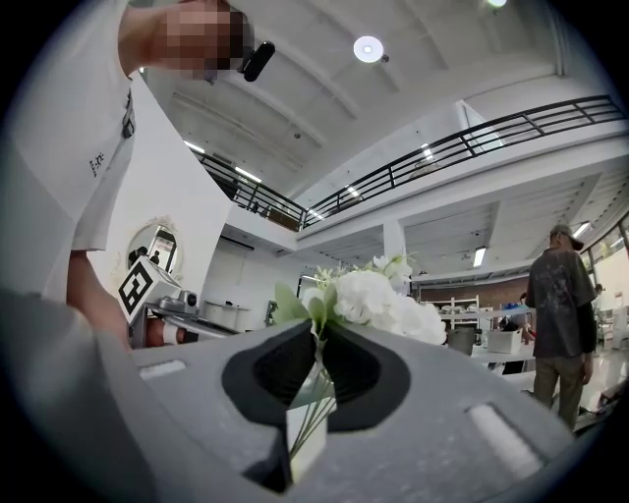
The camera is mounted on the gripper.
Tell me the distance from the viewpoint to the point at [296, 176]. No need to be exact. approximately 564 cm
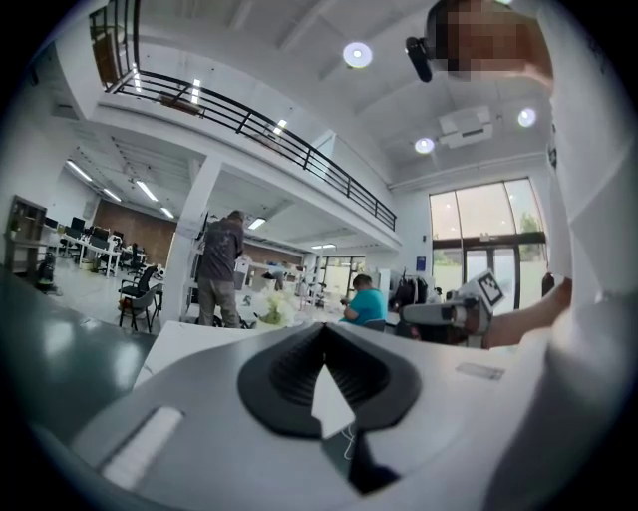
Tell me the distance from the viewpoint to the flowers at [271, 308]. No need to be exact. approximately 36 cm
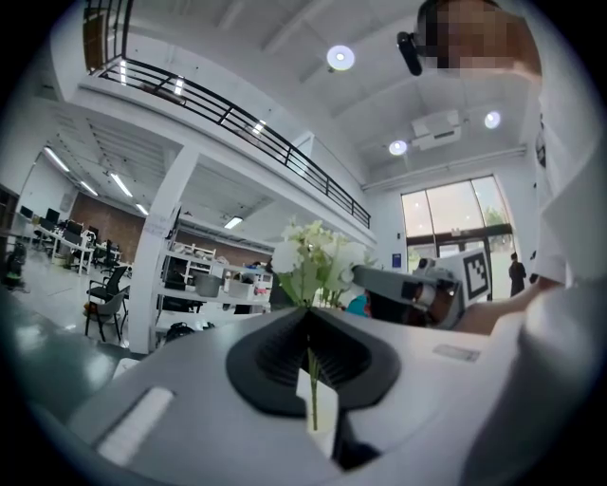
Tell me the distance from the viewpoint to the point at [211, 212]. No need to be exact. approximately 325 cm
